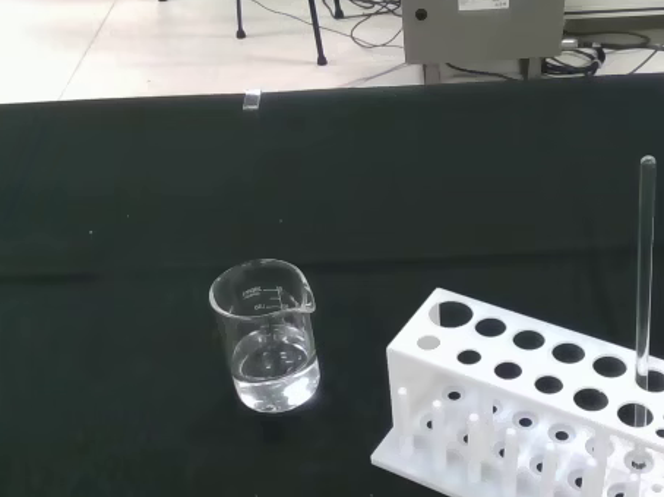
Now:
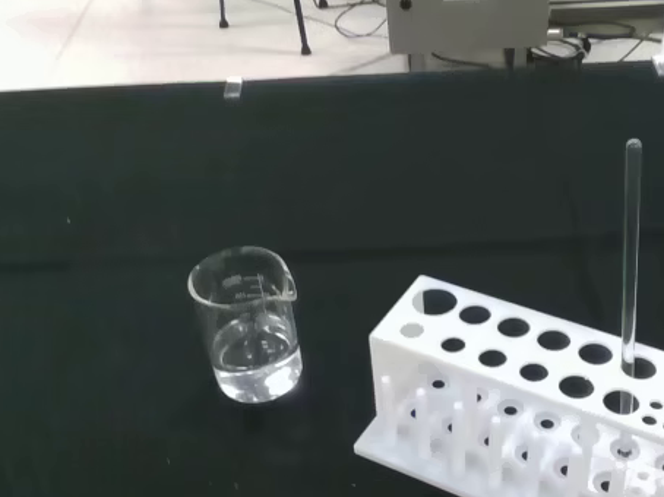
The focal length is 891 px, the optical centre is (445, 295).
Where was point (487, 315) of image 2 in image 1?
[503, 327]
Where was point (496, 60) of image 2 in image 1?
[511, 71]
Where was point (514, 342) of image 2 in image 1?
[529, 355]
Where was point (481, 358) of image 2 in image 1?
[497, 370]
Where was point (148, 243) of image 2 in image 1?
[169, 254]
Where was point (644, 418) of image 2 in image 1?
[658, 431]
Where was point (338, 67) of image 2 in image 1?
[354, 78]
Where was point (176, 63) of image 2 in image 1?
[193, 73]
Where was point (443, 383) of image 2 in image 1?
[459, 395]
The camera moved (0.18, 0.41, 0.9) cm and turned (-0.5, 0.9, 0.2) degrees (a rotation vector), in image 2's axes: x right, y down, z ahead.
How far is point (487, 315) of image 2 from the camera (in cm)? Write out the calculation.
In image 1: (503, 327)
Lens distortion: small
Corrected for the turn = (503, 327) rotated by (0.5, -0.9, -0.2) degrees = (489, 319)
Disparity in y = 319 - 315 = 4 px, too small to triangulate
Estimated depth ≈ 61.3 cm
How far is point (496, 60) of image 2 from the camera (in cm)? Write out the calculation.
In image 1: (511, 71)
Lens distortion: small
Corrected for the turn = (511, 71) rotated by (0.5, -0.9, -0.2) degrees = (496, 63)
Disparity in y = 63 - 60 = 3 px, too small to triangulate
Estimated depth ≈ 269.5 cm
